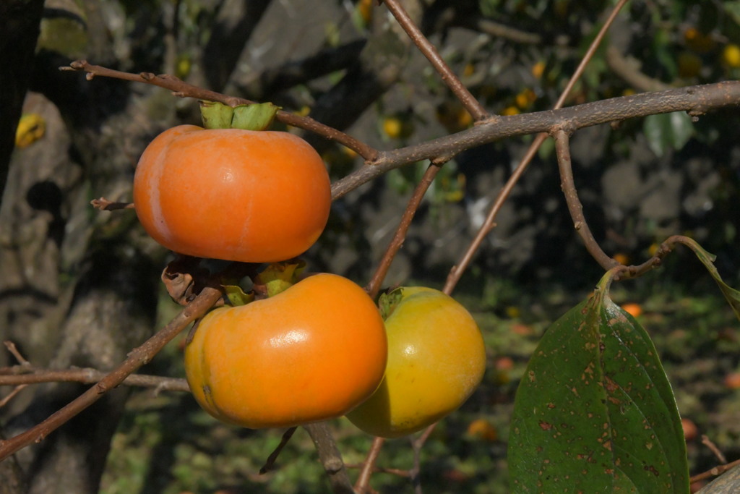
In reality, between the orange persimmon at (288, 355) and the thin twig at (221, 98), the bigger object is the thin twig.
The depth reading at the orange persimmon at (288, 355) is 40.7 centimeters.
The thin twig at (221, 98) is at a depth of 44.2 centimeters.
